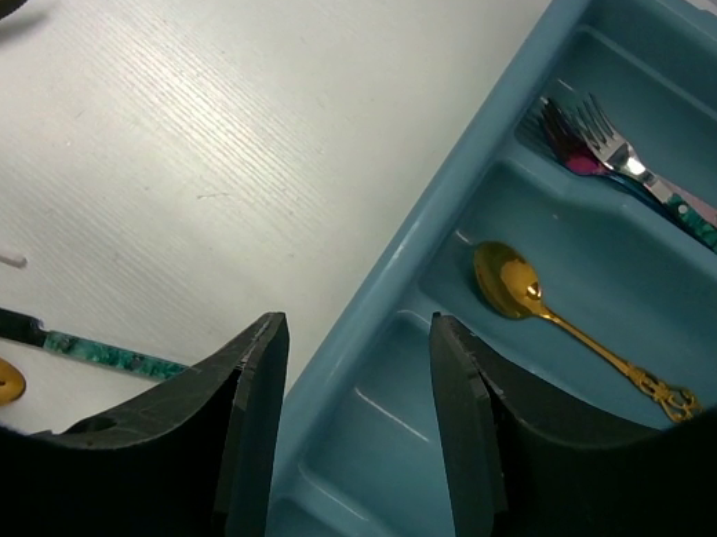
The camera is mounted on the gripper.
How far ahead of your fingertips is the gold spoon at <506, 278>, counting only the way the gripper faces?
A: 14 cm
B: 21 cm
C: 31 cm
A

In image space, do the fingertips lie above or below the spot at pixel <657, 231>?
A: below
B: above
A

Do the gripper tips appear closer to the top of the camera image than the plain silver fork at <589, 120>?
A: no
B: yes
A

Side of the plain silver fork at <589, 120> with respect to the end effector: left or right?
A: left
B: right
B

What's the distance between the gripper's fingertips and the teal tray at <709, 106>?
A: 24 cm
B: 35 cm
B

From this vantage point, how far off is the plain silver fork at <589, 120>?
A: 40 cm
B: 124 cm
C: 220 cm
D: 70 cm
A

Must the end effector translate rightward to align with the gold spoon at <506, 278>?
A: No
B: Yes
B

